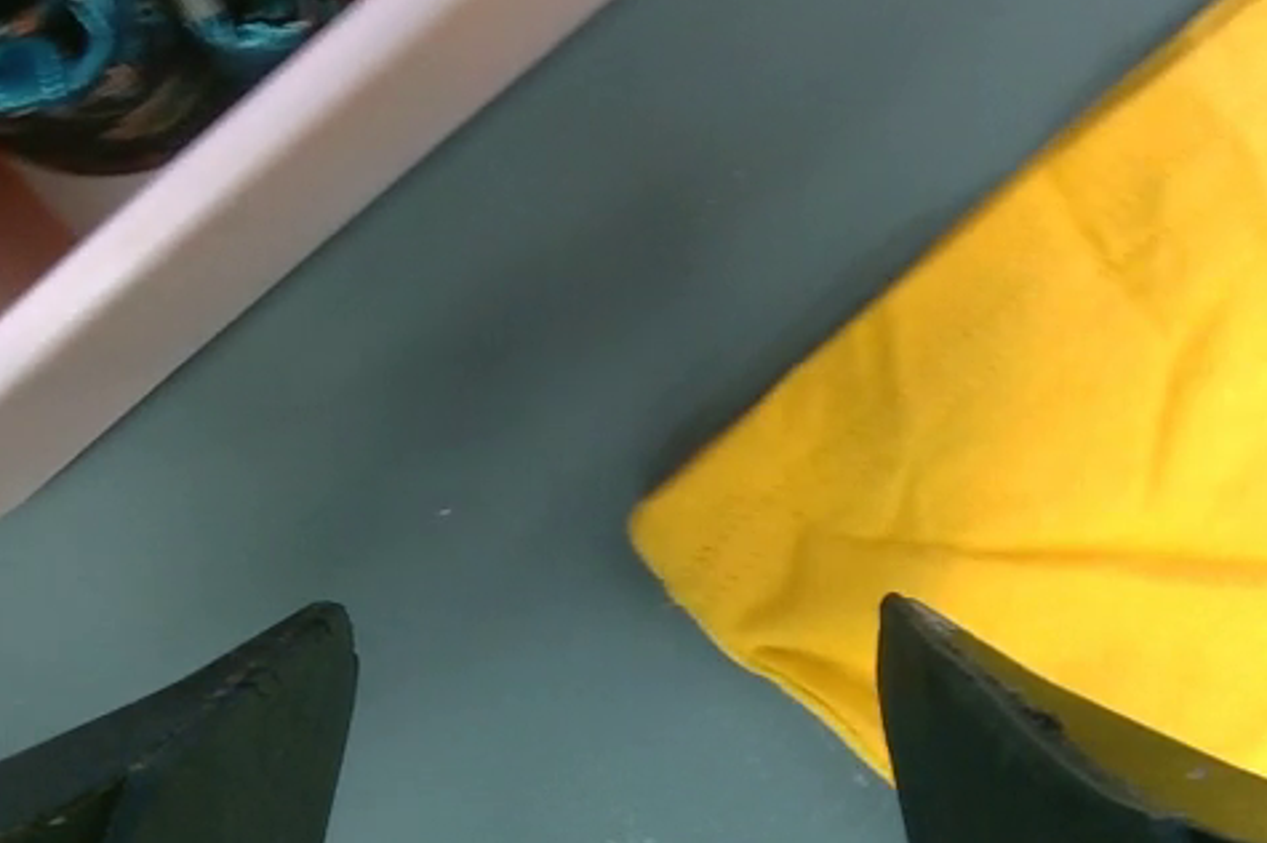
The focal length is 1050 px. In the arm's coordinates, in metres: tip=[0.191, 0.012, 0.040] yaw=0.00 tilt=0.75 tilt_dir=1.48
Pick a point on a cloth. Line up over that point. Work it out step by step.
Cloth: at (1132, 436)
Where the gripper would land: (596, 583)
Gap right in the image ≈ 0.090 m
Gap up in the image ≈ 0.025 m
Image right, in the arm's axes = (cos(yaw), sin(yaw)) = (cos(0.00), sin(0.00)) = (1.000, 0.000)
Image up, in the arm's axes = (-sin(yaw), cos(yaw)) = (0.000, 1.000)
Move = gap right × image right + gap up × image up = 0.090 × (1.000, 0.000) + 0.025 × (0.000, 1.000) = (0.090, 0.025) m
Target = tip + move = (0.191, 0.012) + (0.090, 0.025) = (0.281, 0.037) m
Length of the move = √(0.090² + 0.025²) = 0.093 m
Lined up before the move (within 0.02 m)? 0.093 ≥ 0.02, so no
